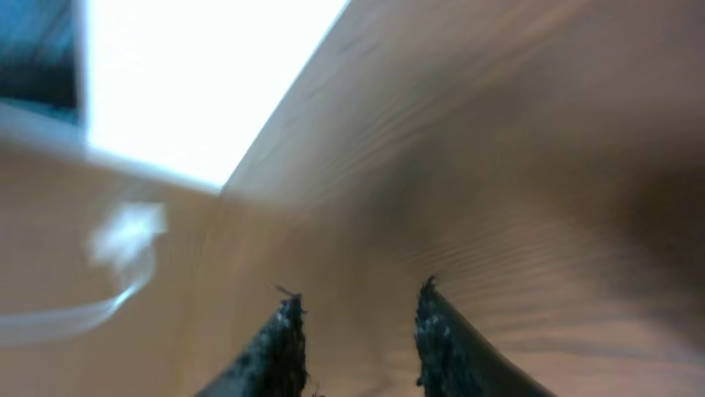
- camera range to the spot at <359, 251>: 32.4 centimetres
- depth reading for the spot at <672, 119>: 14.9 centimetres
- the spot at <84, 240> camera depth: 85.0 centimetres
- far object the spot at <165, 206> vs the spot at <618, 89>: the spot at <165, 206>
- the spot at <165, 206> ↔ the spot at <618, 89> distance: 103.4 centimetres
